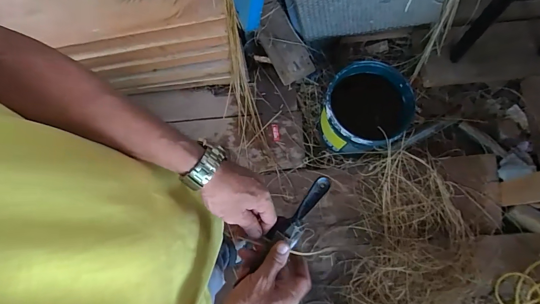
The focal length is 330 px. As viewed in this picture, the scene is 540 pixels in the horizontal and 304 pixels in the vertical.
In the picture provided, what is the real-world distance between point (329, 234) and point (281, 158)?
1.135 ft

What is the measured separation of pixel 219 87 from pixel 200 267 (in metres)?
1.02

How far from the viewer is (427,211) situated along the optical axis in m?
1.18

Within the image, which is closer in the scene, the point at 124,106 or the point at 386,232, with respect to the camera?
the point at 124,106

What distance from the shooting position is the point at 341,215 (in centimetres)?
124.7

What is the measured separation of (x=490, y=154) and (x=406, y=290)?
2.023 ft

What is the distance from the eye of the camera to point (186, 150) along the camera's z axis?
364 millimetres

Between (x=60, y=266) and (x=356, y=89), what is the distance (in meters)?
1.14

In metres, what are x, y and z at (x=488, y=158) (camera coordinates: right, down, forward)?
(0.832, 0.026, 1.251)

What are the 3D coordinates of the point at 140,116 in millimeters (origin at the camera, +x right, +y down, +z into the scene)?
(-139, -38, 352)

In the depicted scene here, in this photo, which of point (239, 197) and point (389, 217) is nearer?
point (239, 197)

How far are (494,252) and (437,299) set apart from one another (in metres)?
0.26

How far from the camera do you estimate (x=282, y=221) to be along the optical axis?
0.46m

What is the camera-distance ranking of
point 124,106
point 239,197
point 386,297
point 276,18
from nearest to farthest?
point 124,106 → point 239,197 → point 386,297 → point 276,18

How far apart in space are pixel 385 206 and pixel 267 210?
0.90 meters

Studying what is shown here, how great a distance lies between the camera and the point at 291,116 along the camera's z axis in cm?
135.3

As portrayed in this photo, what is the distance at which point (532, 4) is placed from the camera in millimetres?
1308

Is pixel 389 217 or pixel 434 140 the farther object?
pixel 434 140

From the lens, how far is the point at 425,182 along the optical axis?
1197 mm

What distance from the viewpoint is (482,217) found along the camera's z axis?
120.1 cm

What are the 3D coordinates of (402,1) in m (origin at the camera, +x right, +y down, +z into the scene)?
(0.436, -0.494, 1.078)

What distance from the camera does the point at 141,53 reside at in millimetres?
1206

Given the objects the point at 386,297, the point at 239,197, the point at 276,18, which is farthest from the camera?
the point at 276,18
